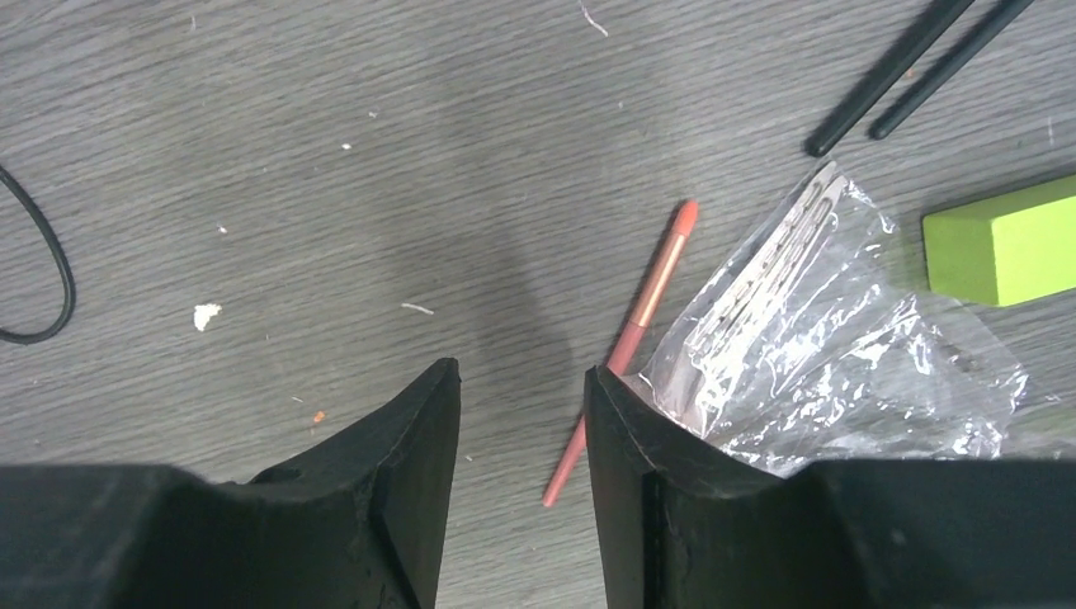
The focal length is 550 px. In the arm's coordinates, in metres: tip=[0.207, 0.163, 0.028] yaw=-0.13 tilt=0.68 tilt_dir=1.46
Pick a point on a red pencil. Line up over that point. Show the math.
Red pencil: at (674, 244)
Where the gripper would land: (522, 357)
Error right in the picture ~ 0.045 m
Error up in the picture ~ 0.035 m
Picture right, in the arm's axes = (cos(yaw), sin(yaw)) = (cos(-0.13), sin(-0.13)) = (0.992, -0.130)
Picture up, in the arm's axes = (-sin(yaw), cos(yaw)) = (0.130, 0.992)
Move = error right * picture right + error up * picture up = 0.045 * (0.992, -0.130) + 0.035 * (0.130, 0.992) = (0.049, 0.029) m
Goal = tip + move = (0.207, 0.163) + (0.049, 0.029) = (0.256, 0.192) m
Length of the move = sqrt(0.049**2 + 0.029**2) = 0.057 m
Lined up before moving (within 0.02 m)? 0.057 >= 0.02, so no
